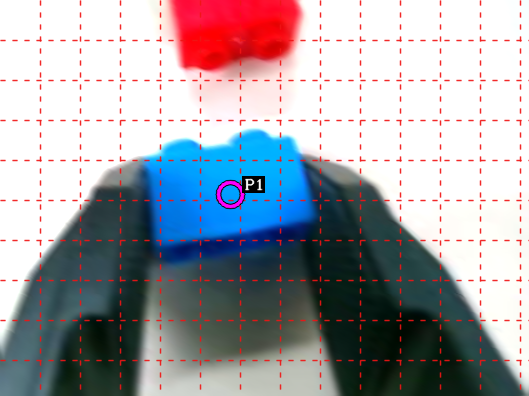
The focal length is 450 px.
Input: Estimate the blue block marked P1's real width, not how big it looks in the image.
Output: ~2.1 cm
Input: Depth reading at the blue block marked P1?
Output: ~8.4 cm
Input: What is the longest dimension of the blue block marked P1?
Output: ~3.0 cm
